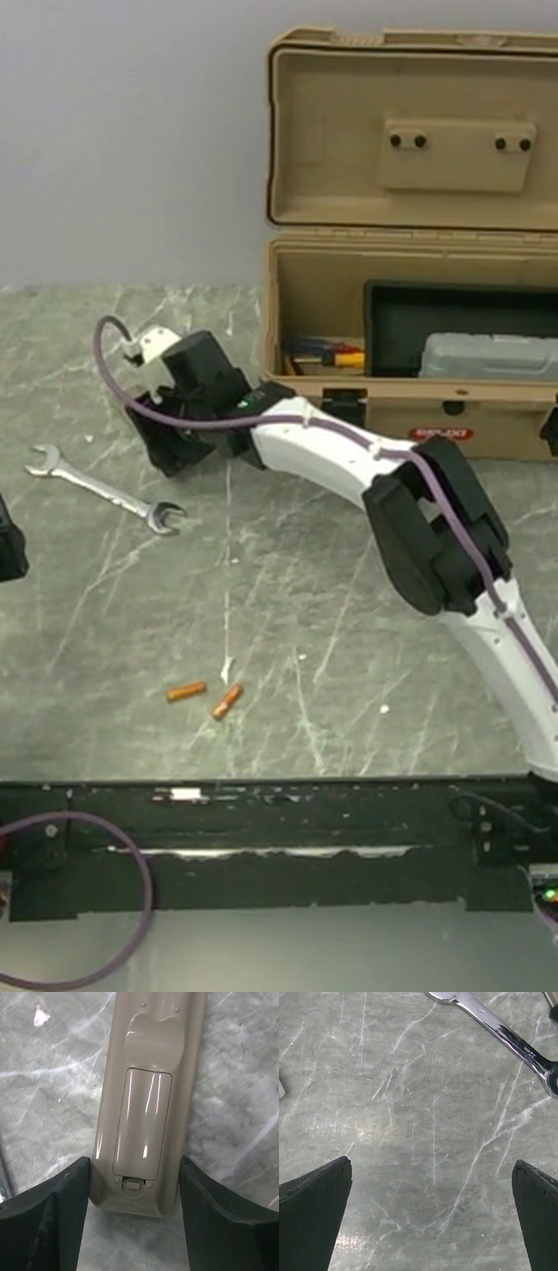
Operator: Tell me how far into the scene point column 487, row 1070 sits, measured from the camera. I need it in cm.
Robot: Point column 487, row 1070 is at a depth of 31.4 cm.
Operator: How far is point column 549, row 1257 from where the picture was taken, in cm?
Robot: From where the picture was taken, point column 549, row 1257 is about 9.4 cm away.
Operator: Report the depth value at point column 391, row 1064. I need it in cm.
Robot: Measured from the camera, point column 391, row 1064 is 30.2 cm away.
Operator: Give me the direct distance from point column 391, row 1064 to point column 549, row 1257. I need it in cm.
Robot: Point column 391, row 1064 and point column 549, row 1257 are 25.1 cm apart.
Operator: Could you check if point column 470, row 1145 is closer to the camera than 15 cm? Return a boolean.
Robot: false
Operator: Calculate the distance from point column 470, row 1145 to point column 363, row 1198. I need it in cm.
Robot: The real-world distance between point column 470, row 1145 and point column 363, row 1198 is approximately 12.9 cm.
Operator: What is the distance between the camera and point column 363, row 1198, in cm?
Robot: The estimated depth of point column 363, row 1198 from the camera is 29.0 cm.
